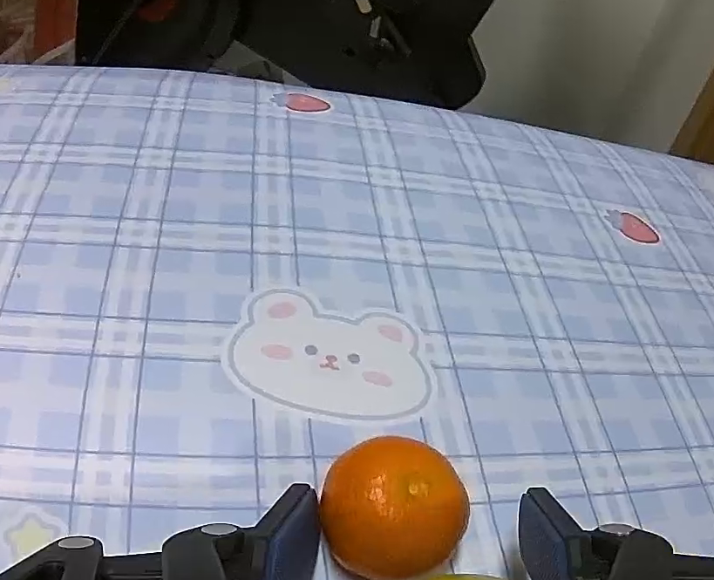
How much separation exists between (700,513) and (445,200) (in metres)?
0.167

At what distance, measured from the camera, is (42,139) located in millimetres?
261

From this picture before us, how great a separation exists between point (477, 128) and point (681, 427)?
0.199 metres

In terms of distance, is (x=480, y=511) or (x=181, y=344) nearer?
(x=480, y=511)

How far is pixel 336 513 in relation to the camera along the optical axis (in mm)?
146

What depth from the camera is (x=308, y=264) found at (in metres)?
0.234

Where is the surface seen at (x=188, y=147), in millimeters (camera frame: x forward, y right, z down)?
(274, -73, -62)

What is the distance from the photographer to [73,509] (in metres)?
0.151

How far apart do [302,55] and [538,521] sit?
96.4 cm

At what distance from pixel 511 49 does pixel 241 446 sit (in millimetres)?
1125

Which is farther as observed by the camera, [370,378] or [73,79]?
[73,79]

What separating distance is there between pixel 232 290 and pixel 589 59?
109.1cm

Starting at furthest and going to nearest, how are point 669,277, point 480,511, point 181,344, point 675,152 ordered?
1. point 675,152
2. point 669,277
3. point 181,344
4. point 480,511

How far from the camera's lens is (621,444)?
0.668 ft

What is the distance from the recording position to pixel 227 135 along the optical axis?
0.940 feet

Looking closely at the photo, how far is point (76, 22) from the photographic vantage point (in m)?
1.006

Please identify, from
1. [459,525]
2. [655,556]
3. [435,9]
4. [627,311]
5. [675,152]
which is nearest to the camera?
[655,556]

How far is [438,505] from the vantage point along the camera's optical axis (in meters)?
0.144

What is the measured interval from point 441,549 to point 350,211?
152 mm

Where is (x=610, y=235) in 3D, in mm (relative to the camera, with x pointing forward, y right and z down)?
(295, 120, -27)

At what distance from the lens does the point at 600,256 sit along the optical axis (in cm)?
28.0

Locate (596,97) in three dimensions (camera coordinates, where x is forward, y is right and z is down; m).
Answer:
(1.149, 0.446, -0.374)

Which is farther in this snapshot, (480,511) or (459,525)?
(480,511)
